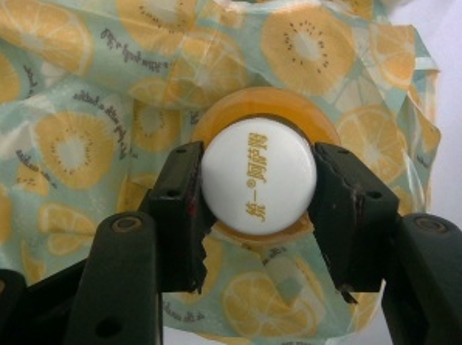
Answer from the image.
the white cap located at (258,170) real width: 3.1 cm.
spatial distance the white cap located at (258,170) to the citrus-print cloth located at (98,56): 11.8 cm.
